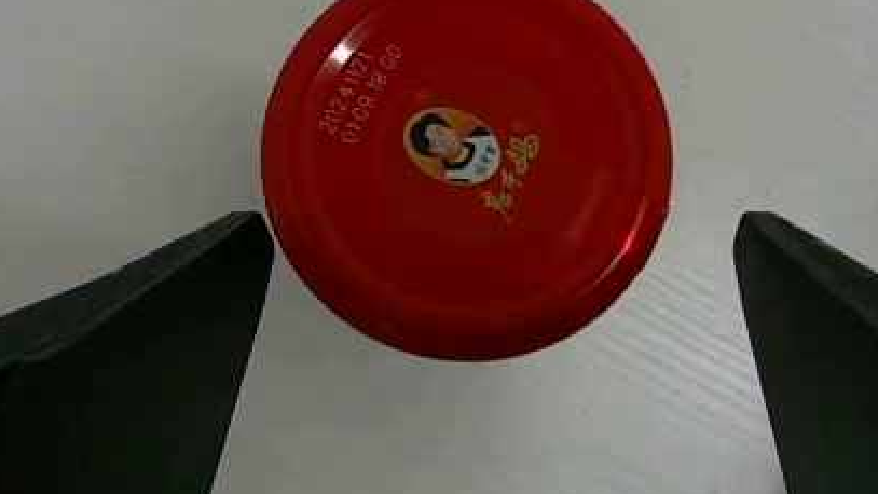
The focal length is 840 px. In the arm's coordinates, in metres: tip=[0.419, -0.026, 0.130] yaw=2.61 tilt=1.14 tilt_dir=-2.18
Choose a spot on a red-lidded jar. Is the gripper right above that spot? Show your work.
Red-lidded jar: at (467, 156)
Spot straight below the gripper: (498, 232)
Gap right in the image: about -0.008 m
Gap up in the image: about 0.009 m
Image right, in the arm's axes = (cos(yaw), sin(yaw)) = (cos(2.61), sin(2.61)) = (-0.862, 0.507)
Image up, in the arm's axes = (-sin(yaw), cos(yaw)) = (-0.507, -0.862)
Move = gap right * image right + gap up * image up = -0.008 * (-0.862, 0.507) + 0.009 * (-0.507, -0.862) = (0.002, -0.012) m
Goal = tip + move = (0.419, -0.026) + (0.002, -0.012) = (0.421, -0.038) m
Length of the move = sqrt(0.002^2 + (-0.012)^2) = 0.012 m
Lined up (within 0.02 m)? 0.012 < 0.02, so yes
